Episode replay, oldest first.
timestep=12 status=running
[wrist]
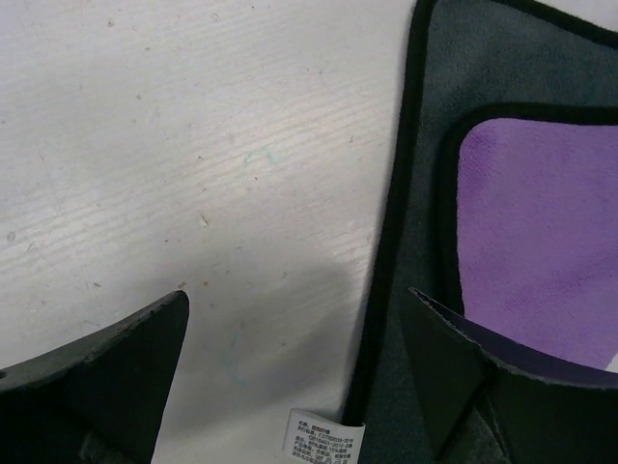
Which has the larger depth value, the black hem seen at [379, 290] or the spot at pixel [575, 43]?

spot at pixel [575, 43]

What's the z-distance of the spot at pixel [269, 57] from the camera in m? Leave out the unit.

0.168

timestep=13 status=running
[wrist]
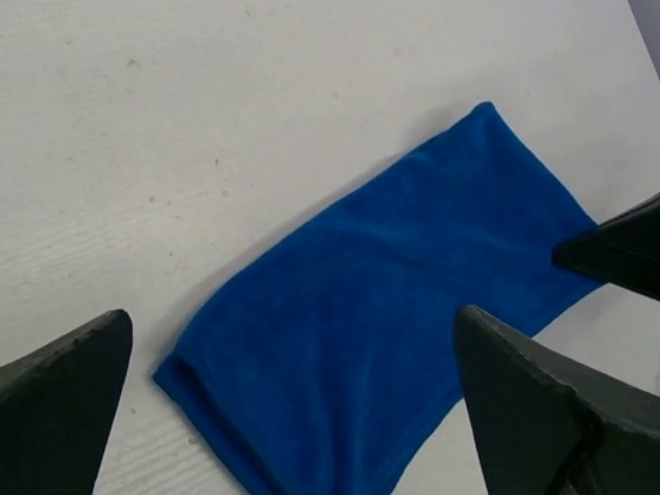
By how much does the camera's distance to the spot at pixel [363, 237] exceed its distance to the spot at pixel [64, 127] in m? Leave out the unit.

0.070

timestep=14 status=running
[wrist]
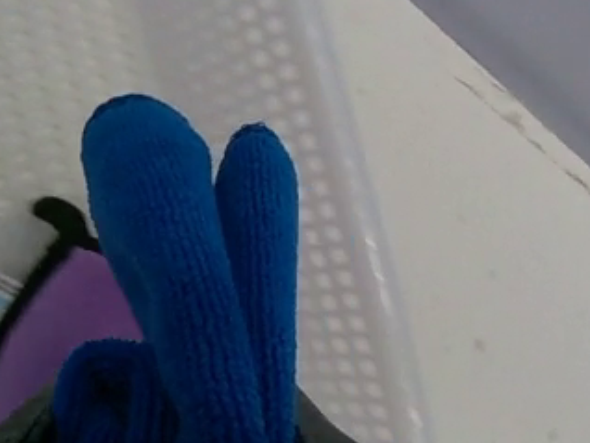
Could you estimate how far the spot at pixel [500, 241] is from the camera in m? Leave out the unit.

0.492

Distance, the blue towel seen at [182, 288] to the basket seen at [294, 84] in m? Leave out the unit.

0.230

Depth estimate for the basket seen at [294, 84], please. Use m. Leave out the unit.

0.317

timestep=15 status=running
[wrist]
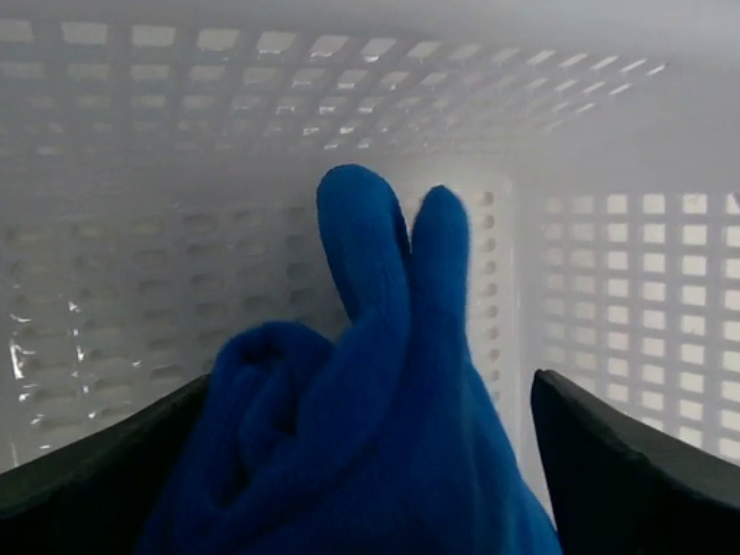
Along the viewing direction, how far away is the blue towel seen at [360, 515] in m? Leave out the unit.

0.087

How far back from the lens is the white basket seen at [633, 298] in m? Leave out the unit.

0.197

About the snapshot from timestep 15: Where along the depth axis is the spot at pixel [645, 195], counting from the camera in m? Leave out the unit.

0.185

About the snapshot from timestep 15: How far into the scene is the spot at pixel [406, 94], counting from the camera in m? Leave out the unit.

0.141

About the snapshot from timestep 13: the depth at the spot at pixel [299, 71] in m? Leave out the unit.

0.353

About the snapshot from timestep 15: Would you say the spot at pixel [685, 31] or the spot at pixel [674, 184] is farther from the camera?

spot at pixel [674, 184]

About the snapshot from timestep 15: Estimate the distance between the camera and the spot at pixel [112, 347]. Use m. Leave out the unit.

0.177

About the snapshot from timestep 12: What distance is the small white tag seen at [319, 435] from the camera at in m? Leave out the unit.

0.176

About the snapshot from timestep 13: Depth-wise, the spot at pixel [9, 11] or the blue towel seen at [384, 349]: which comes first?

spot at pixel [9, 11]

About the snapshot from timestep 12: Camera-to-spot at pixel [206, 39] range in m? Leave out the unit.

0.161

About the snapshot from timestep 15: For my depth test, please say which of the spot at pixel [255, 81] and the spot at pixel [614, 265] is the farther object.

spot at pixel [614, 265]

